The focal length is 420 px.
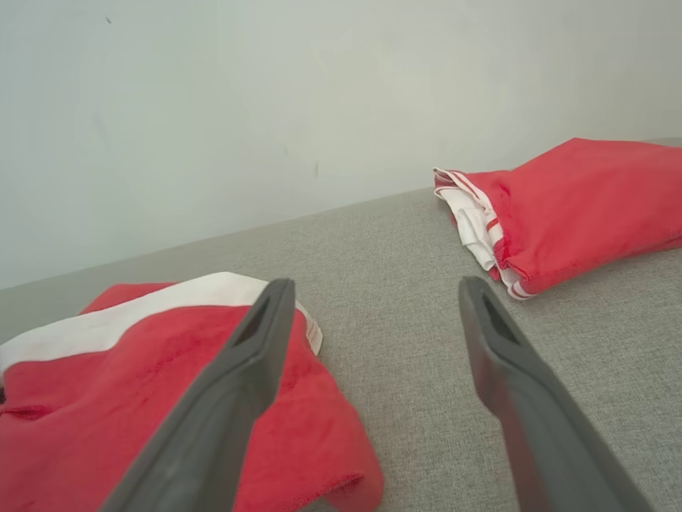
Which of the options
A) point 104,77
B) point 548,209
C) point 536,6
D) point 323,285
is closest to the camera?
point 548,209

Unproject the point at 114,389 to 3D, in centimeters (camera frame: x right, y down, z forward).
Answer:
(-9.4, 5.6, 18.6)

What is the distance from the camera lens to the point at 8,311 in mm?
453

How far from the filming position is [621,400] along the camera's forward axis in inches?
6.92

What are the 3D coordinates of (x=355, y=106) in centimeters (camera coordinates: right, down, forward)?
(2.0, -19.3, 53.0)

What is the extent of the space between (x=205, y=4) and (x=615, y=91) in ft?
1.68

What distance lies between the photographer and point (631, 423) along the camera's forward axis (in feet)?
0.55

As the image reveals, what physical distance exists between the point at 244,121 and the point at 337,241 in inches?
10.97

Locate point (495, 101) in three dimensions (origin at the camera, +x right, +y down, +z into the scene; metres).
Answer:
(0.199, -0.198, 0.507)

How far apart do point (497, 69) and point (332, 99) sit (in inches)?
8.29

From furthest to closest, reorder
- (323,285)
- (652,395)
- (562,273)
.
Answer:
(323,285) > (562,273) > (652,395)

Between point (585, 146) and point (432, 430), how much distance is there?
282 mm

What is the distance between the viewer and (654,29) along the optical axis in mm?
441

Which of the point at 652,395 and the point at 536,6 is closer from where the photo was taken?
the point at 652,395

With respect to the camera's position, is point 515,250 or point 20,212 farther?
point 20,212

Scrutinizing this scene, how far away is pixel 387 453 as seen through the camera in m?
0.19

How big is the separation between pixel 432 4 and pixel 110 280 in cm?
45.8

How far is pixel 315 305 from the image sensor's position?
0.29 meters

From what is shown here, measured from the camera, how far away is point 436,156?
552 millimetres

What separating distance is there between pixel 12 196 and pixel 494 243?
2.301ft

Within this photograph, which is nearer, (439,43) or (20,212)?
(439,43)

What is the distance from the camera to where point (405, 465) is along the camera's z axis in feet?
0.61

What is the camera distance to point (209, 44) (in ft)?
1.68
